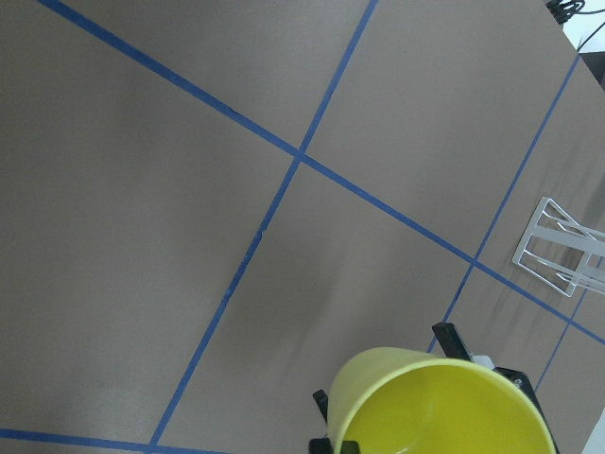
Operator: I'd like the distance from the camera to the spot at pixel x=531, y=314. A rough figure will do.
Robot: Somewhere near 88 cm.
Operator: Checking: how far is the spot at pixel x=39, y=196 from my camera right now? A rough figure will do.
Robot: I'd estimate 40 cm.
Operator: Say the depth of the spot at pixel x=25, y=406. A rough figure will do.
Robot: I'd say 44 cm.
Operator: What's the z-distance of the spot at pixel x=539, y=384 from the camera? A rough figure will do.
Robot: About 97 cm.
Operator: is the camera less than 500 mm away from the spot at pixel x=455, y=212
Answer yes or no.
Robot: no
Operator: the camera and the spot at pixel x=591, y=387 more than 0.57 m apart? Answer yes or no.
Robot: yes
